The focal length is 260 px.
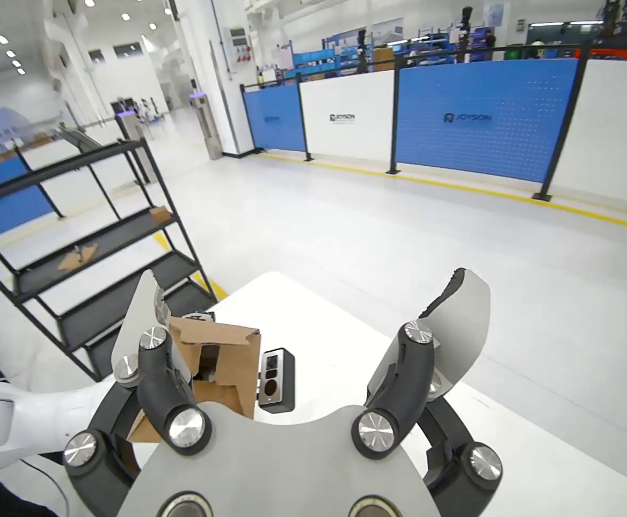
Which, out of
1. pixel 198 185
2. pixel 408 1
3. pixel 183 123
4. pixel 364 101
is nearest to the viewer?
pixel 364 101

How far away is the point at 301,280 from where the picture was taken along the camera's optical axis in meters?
1.82

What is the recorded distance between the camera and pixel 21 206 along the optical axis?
2.83 meters

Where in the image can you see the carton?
(225, 359)

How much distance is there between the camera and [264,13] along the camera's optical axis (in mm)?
4961

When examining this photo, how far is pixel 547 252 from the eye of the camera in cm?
178.9

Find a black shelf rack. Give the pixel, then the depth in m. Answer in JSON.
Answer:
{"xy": [69, 257], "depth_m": 1.112}

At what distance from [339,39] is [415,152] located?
346.5 cm

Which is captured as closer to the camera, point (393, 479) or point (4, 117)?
point (393, 479)

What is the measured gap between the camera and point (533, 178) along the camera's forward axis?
2.38m

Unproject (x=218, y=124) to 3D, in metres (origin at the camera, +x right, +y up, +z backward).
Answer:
(-1.627, 2.206, -4.141)

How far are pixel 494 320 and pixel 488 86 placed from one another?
205.3cm

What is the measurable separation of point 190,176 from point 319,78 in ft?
8.00

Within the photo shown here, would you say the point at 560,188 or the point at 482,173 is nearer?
the point at 560,188

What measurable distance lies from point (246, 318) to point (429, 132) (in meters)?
2.86

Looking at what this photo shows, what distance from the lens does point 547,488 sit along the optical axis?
37.0 cm

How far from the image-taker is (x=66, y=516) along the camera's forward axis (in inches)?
32.59

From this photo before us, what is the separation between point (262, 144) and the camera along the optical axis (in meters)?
4.35

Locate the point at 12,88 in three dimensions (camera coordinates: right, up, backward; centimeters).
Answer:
(-540.0, 308.5, -380.8)
